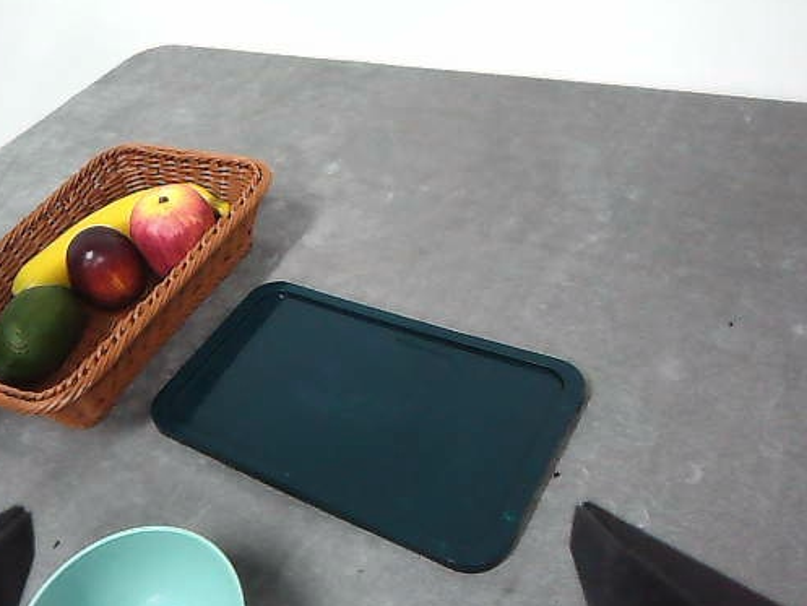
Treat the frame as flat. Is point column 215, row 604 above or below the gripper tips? below
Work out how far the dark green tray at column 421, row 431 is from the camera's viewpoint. 47.4 cm
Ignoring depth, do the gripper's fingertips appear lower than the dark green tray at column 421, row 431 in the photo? yes
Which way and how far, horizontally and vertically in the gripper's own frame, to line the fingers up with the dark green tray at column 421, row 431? right 7.7 cm and down 14.8 cm
